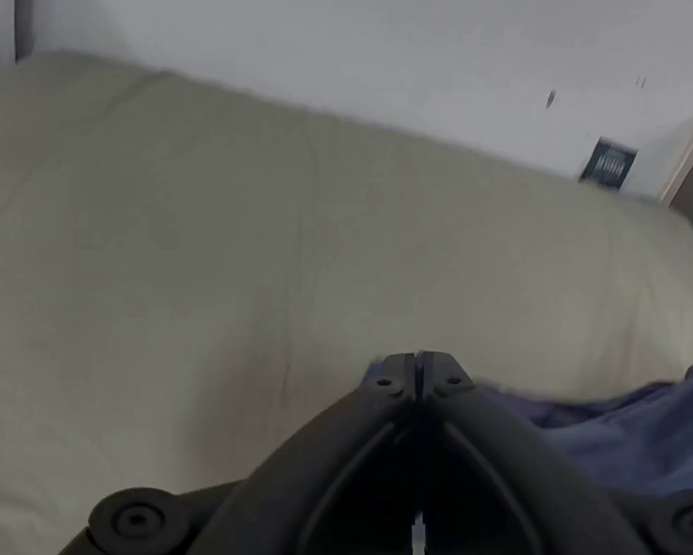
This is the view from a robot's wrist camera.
Looking at this photo, what's the depth of the surface at (163,181), in cm? Just the number.
=> 66.8
depth from camera for the surface at (92,143)
Use cm. Just the number.
=> 69.3
what is distance of the surface at (157,409) to the camera
Use cm. Just the number.
=> 39.1
Please compare the surface at (532,17) and the surface at (195,259) and say which is nearer to the camera.
=> surface at (195,259)
Estimate the true distance between the surface at (270,196) and the surface at (195,259). Use cm. Just the number.
=> 21.5
Tell me the distance from the camera to the surface at (567,10). Use cm. Just the number.
=> 74.0
Tell me the distance from the viewpoint to the surface at (270,196). Use cm. Just the number.
=> 71.6
What distance separates the surface at (163,181) from the surface at (567,10), in cm? Just the number.
=> 101.6
